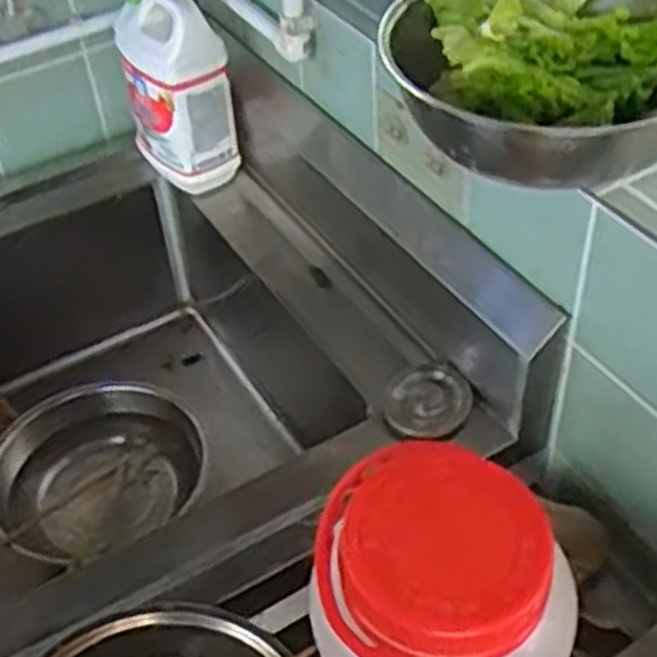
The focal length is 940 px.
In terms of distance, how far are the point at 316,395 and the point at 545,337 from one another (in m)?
0.611

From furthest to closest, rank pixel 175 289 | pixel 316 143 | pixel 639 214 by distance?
pixel 175 289, pixel 316 143, pixel 639 214

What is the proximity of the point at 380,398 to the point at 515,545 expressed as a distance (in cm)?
34.1

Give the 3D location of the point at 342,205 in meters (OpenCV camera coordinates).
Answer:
(0.015, -0.132, 1.015)

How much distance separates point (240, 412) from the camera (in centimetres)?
116.5

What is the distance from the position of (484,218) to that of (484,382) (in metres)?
0.151

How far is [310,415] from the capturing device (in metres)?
1.346

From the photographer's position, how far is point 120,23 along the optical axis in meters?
0.899

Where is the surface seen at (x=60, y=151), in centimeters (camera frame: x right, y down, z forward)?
(-31.9, -21.0, 112.6)

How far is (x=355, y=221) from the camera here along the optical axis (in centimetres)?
100.5

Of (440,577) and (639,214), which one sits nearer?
(440,577)

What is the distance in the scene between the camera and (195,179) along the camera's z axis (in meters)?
1.028

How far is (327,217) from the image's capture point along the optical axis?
1.041m

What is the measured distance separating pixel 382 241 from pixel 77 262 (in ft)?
1.491

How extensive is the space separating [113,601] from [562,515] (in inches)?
14.89

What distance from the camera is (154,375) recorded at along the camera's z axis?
48.75 inches

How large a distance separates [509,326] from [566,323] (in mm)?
47

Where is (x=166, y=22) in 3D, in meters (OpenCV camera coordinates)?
(-0.147, -0.278, 0.865)

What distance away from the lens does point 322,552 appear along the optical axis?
1.884 feet

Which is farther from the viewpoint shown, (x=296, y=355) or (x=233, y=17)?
(x=296, y=355)

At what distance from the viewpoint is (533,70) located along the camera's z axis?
0.644 m

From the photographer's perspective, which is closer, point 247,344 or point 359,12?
point 359,12

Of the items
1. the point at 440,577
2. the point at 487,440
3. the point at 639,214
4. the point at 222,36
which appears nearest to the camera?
the point at 440,577
